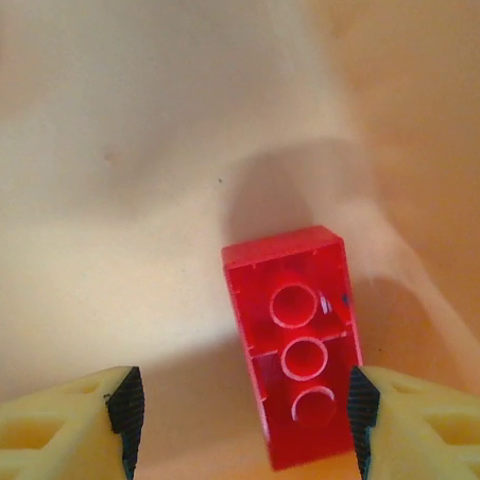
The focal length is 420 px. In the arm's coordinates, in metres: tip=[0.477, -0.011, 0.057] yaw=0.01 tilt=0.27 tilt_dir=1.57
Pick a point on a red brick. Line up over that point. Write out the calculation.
Red brick: pixel (293, 342)
Going straight down, the gripper lands at: (246, 350)
Offset right in the image ~ 0.012 m
Offset up in the image ~ 0.002 m
Image right, in the arm's axes = (cos(yaw), sin(yaw)) = (cos(0.01), sin(0.01)) = (1.000, 0.010)
Image up, in the arm's axes = (-sin(yaw), cos(yaw)) = (-0.010, 1.000)
Move = offset right * image right + offset up * image up = 0.012 * (1.000, 0.010) + 0.002 * (-0.010, 1.000) = (0.012, 0.002) m
New position = tip + move = (0.477, -0.011) + (0.012, 0.002) = (0.489, -0.009) m
Length of the move = sqrt(0.012**2 + 0.002**2) = 0.012 m
Lined up to begin with (within 0.02 m)? 0.012 < 0.02, so yes
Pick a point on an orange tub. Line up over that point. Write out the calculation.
Orange tub: pixel (64, 236)
Going straight down, the gripper lands at: (246, 350)
Offset right in the image ~ -0.056 m
Offset up in the image ~ 0.027 m
Image right, in the arm's axes = (cos(yaw), sin(yaw)) = (cos(0.01), sin(0.01)) = (1.000, 0.010)
Image up, in the arm's axes = (-sin(yaw), cos(yaw)) = (-0.010, 1.000)
Move = offset right * image right + offset up * image up = -0.056 * (1.000, 0.010) + 0.027 * (-0.010, 1.000) = (-0.056, 0.026) m
New position = tip + move = (0.477, -0.011) + (-0.056, 0.026) = (0.421, 0.015) m
Length of the move = sqrt((-0.056)**2 + 0.026**2) = 0.062 m
Lined up to begin with (within 0.02 m)? 0.062 >= 0.02, so no
